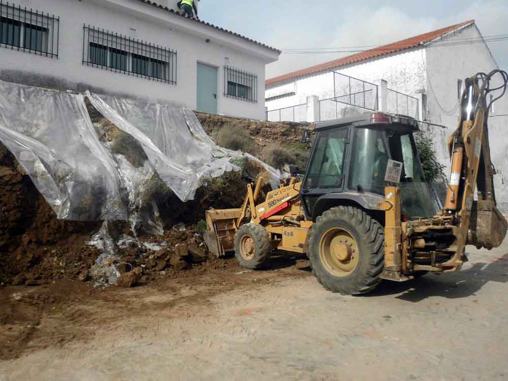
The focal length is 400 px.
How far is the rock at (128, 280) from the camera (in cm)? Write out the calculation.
Opposite edges: (115, 282), (138, 277)
Real size ~ 33.7 cm
Apparent size = sqrt((138 - 115)**2 + (282 - 277)**2) = 24 px
Distance from the camera = focal length * real size / apparent size = 400 * 33.7 / 24 = 561.7 cm
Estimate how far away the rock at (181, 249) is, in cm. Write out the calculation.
Opposite edges: (173, 249), (188, 249)
Real size ~ 25.6 cm
Apparent size = 188 - 173 = 15 px
Distance from the camera = focal length * real size / apparent size = 400 * 25.6 / 15 = 682.7 cm
